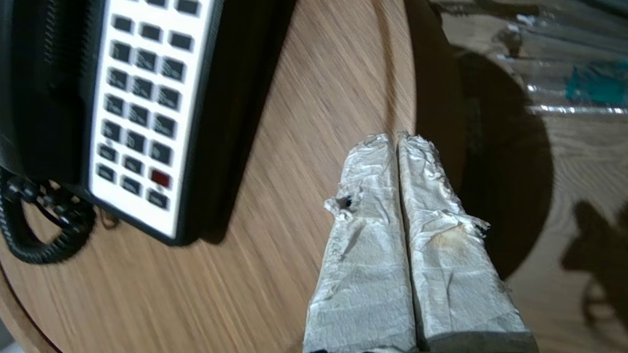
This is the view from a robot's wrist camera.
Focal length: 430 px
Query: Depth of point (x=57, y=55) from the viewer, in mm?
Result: 253
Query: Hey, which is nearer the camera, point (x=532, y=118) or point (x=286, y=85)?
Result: point (x=286, y=85)
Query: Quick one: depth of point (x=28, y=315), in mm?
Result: 363
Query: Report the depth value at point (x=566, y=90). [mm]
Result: 616
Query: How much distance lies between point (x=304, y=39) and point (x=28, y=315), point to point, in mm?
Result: 314
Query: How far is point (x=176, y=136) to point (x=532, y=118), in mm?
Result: 646
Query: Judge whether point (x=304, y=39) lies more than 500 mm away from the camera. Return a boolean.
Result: False
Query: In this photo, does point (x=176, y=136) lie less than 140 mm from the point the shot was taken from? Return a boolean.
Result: False
